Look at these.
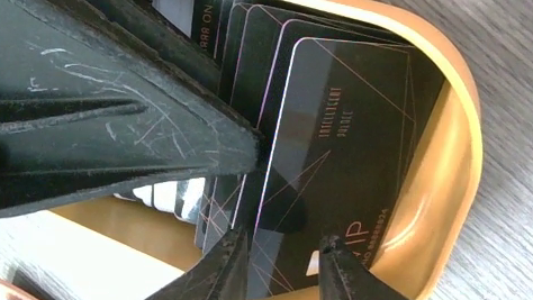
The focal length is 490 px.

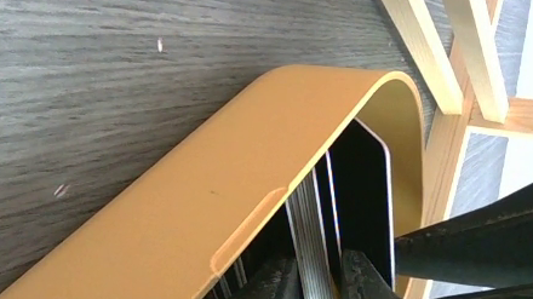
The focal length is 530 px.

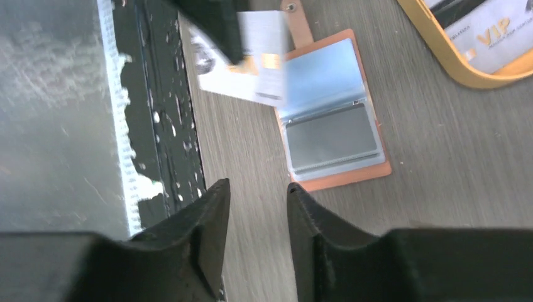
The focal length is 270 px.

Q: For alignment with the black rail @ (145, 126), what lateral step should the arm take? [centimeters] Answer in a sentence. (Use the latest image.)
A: I need to move sideways to line up with the black rail @ (145, 126), and the move is 15.7 cm to the left.
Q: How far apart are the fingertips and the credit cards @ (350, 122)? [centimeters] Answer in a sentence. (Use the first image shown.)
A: The distance separating the credit cards @ (350, 122) from the fingertips is 4.2 cm.
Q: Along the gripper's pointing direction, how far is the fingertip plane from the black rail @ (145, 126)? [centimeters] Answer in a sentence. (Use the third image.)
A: Along the gripper's pointing direction, the black rail @ (145, 126) lies ahead of the fingertips by 18.6 cm.
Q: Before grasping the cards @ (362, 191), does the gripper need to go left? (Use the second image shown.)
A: no
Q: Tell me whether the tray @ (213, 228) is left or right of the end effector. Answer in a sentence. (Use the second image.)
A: Compared with the jaws, the tray @ (213, 228) is off to the left.
